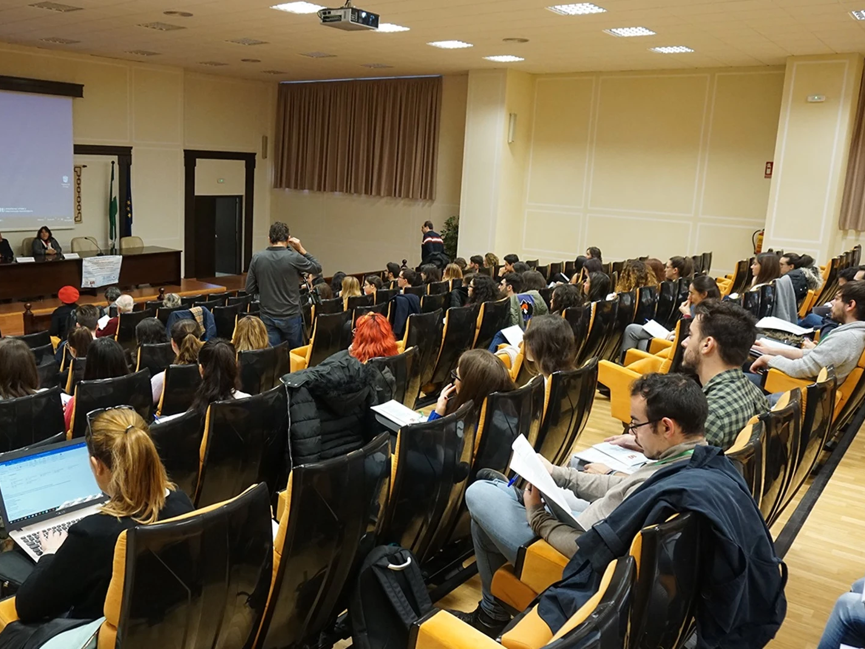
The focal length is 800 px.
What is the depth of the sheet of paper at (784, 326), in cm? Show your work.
Edges: (758, 320), (813, 331)
True size ≈ 39.1 cm
Size in pixels = √((813 − 758)² + (331 − 320)²) = 56 px
Depth = focal length × true size ÷ size in pixels = 800 × 39.1 ÷ 56 = 558.6 cm
